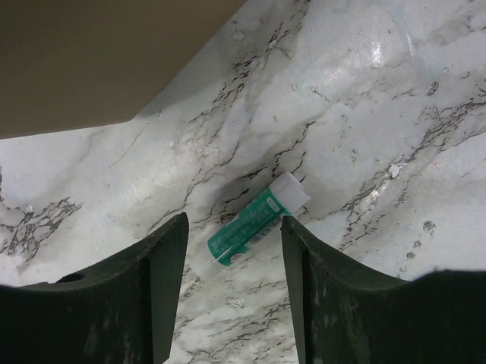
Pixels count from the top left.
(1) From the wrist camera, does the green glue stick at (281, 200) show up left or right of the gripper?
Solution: right
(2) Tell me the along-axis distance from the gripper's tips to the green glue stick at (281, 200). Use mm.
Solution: 10
